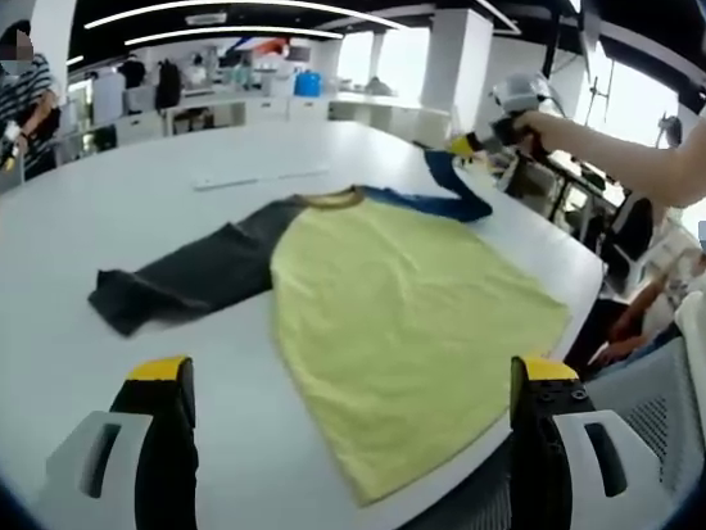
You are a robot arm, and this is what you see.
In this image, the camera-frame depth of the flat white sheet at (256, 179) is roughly 51 cm.
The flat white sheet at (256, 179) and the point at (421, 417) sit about 51 cm from each other.
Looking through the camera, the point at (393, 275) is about 33 cm away.
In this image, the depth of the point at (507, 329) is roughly 28 cm.
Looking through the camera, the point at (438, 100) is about 366 cm away.
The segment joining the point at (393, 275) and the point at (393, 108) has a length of 293 cm.
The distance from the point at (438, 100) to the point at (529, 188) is 255 cm.
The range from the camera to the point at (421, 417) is 20 cm.
